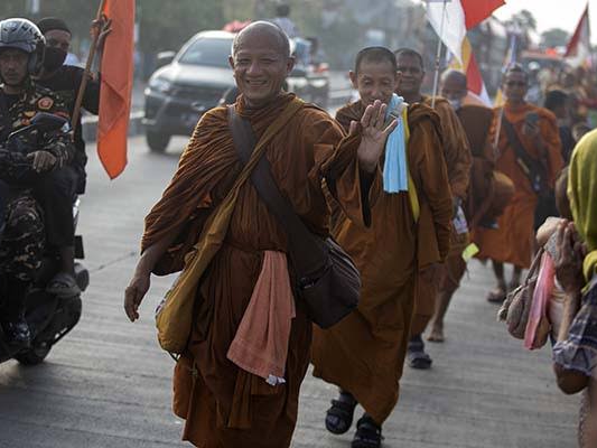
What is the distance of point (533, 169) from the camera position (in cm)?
1569

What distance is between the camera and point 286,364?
6871 mm

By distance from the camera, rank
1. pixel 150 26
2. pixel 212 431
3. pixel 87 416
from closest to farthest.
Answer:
1. pixel 212 431
2. pixel 87 416
3. pixel 150 26

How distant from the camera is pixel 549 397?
10.8 m

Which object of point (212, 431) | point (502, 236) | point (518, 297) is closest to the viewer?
point (518, 297)

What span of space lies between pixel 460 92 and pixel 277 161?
7032 mm

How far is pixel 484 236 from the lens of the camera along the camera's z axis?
1540 centimetres

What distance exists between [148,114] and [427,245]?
2073 centimetres

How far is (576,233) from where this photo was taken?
5224 mm

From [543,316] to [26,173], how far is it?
3803mm

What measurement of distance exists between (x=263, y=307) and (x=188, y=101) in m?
22.6

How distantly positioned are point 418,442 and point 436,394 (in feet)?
5.03

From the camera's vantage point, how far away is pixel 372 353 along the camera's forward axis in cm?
887

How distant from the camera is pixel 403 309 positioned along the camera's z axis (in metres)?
8.92

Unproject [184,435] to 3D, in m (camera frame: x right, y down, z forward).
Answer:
(-0.42, 0.77, 6.95)

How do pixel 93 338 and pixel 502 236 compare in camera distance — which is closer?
pixel 93 338

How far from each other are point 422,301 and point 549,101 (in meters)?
8.73

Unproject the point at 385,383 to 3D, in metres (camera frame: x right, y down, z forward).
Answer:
(0.40, 0.73, 8.73)

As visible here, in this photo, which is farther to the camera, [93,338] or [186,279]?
[93,338]

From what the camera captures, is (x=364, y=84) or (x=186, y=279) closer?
(x=186, y=279)

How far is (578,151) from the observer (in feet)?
15.7

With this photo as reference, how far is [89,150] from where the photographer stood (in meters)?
27.3

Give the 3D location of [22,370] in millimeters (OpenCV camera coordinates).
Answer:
(-1433, 760, 9868)
